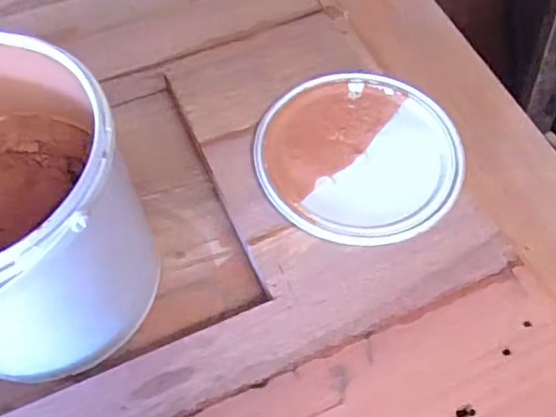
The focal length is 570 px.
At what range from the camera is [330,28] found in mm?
587

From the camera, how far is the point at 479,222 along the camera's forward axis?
0.47 m

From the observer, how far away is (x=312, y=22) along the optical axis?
59.0 cm

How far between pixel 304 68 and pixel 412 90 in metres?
0.11

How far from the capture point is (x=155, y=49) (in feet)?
1.92

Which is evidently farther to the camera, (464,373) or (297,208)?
(297,208)

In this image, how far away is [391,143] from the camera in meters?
0.51

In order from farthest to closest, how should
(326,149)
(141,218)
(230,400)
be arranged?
(326,149) > (141,218) > (230,400)

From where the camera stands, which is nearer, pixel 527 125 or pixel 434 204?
pixel 434 204

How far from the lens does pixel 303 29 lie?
0.58m

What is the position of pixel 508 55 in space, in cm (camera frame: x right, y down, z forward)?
(40.1, -26.6, 99.5)

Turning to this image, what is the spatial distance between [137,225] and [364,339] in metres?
0.19

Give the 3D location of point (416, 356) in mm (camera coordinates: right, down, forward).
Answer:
(102, 108, 418)

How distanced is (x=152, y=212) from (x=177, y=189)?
33 millimetres

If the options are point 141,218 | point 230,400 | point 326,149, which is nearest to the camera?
point 230,400

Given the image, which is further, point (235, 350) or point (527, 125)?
point (527, 125)

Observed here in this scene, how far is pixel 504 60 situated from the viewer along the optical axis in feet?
3.29

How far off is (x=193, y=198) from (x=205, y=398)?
187 mm

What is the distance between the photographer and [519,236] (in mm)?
495

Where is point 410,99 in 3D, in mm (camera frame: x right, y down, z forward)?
(122, -101, 528)

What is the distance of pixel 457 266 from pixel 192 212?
0.757ft

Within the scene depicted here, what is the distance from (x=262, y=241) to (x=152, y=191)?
0.420 ft

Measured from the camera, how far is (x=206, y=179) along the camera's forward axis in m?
0.53
